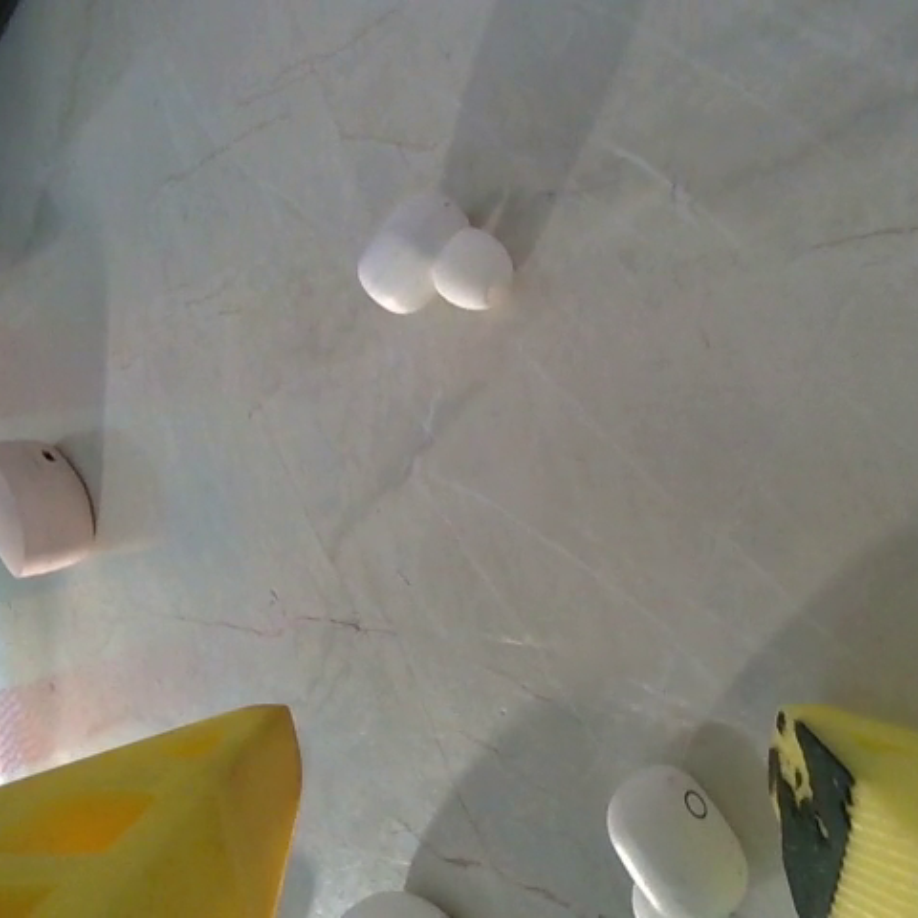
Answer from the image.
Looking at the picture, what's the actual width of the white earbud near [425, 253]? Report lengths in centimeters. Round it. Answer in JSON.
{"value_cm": 2}

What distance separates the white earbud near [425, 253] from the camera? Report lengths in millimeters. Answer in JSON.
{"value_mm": 116}

